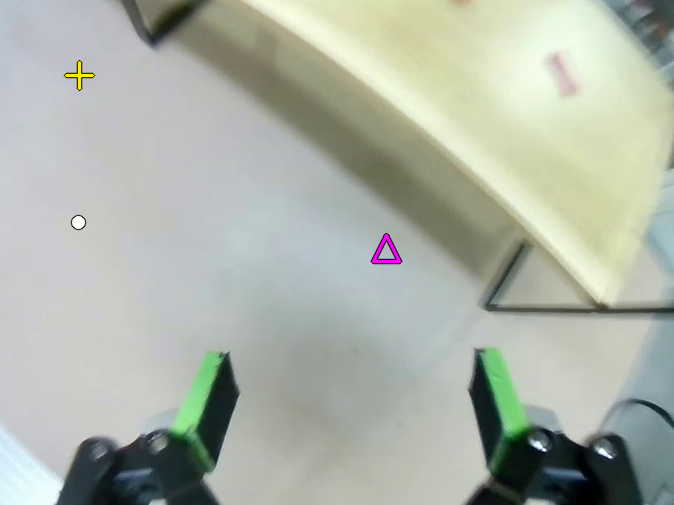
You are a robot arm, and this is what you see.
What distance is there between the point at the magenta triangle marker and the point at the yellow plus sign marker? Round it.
It comes to 13 inches.

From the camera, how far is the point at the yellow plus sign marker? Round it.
The depth is 13 inches.

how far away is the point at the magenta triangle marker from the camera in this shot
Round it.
Maybe 14 inches.

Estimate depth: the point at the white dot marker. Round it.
The depth is 12 inches.

